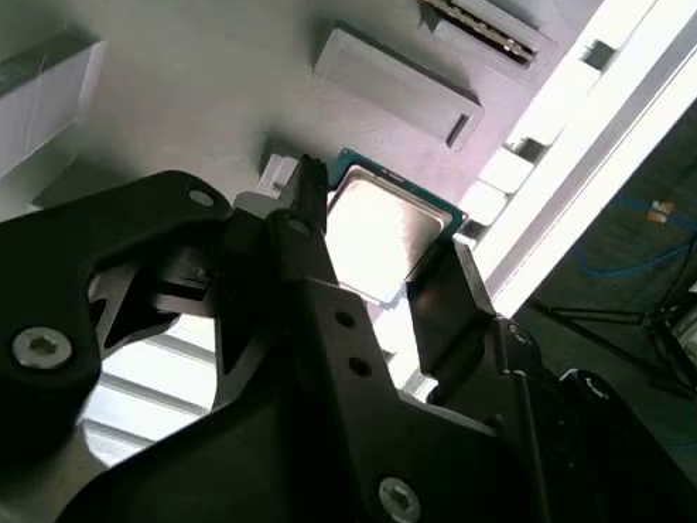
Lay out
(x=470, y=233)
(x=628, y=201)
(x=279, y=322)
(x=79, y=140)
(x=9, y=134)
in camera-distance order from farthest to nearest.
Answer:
(x=628, y=201) > (x=470, y=233) > (x=79, y=140) > (x=9, y=134) > (x=279, y=322)

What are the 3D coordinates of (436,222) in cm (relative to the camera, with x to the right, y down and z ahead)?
(2.3, -1.0, 15.0)

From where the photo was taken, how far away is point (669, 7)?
7.48 inches

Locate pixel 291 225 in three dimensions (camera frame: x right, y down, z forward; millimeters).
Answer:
(-12, -7, 114)

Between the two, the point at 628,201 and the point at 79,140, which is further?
the point at 628,201

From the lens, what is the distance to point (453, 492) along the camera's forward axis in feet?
0.248

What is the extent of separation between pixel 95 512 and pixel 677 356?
126.4 centimetres

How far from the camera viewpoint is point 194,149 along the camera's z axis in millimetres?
210

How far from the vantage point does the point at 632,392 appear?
1.477m

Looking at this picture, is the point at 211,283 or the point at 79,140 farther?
the point at 79,140

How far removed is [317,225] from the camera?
0.118 meters

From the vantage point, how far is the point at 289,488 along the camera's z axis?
0.220 feet

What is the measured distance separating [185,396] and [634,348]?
1281mm

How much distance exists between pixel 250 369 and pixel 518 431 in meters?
0.045

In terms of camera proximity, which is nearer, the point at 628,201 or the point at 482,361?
the point at 482,361

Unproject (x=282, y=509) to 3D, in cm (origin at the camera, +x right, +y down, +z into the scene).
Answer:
(-0.8, 2.9, 6.4)

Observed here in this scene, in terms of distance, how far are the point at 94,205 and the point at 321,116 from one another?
124mm

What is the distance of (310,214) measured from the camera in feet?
0.410

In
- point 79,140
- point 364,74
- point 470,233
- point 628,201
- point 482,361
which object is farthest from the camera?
point 628,201

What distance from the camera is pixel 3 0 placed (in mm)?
183

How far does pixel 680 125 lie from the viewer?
1.092m

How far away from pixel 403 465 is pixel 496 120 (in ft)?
0.526

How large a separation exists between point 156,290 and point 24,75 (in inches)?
3.50
